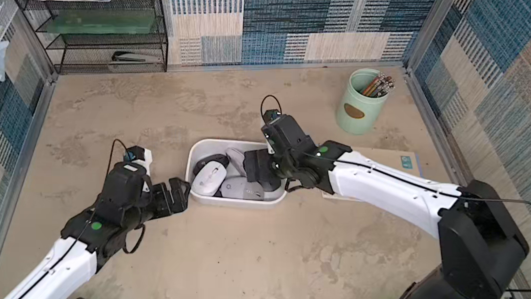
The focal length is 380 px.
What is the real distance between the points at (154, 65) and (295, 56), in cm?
47.0
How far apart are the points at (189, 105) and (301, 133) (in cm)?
51.2
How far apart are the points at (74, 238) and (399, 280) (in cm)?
68.6
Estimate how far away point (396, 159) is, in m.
1.009
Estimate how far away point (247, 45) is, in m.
1.211
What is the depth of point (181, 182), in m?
0.763
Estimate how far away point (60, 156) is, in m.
1.026
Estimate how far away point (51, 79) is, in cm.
122.8
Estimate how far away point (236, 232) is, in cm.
89.3
